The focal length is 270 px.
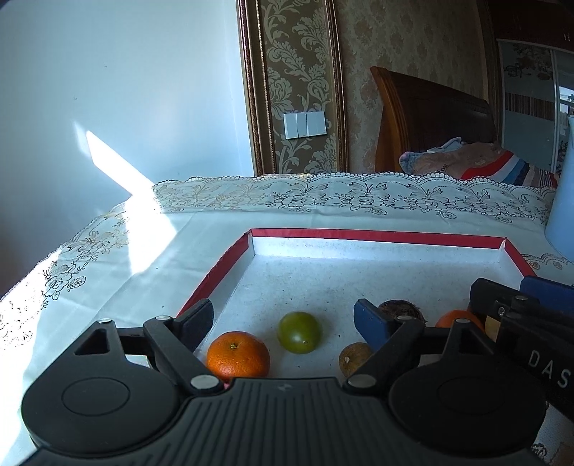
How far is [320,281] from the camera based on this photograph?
0.268 meters

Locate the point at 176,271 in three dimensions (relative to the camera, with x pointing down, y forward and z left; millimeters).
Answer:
(40, 306, 130)

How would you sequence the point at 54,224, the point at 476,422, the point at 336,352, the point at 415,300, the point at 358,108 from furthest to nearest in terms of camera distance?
the point at 358,108
the point at 54,224
the point at 415,300
the point at 336,352
the point at 476,422

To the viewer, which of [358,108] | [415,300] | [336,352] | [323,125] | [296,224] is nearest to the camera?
[336,352]

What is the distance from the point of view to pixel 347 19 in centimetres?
84.9

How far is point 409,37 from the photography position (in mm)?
1059

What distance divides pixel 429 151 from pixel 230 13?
109.3 centimetres

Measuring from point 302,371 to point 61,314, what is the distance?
0.290 m

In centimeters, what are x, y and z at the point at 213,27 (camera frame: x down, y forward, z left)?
(-67.9, 64.2, 22.7)

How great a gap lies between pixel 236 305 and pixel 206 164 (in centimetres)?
69.8

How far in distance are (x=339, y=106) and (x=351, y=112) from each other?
0.126 m

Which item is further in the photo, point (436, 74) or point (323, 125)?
point (436, 74)

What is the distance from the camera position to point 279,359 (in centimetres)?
18.8

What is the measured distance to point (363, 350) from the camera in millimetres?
160

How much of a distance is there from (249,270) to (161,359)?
0.220 metres

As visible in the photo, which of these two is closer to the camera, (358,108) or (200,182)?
(200,182)

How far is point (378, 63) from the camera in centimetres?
101.9

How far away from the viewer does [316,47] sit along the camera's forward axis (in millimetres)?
793

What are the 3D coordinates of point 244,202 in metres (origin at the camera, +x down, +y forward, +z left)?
(-0.066, 0.490, 0.072)

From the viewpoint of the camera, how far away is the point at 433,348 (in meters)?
0.086

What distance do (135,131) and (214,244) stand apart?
59.2 cm

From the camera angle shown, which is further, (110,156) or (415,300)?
(110,156)

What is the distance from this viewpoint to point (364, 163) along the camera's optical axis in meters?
1.172
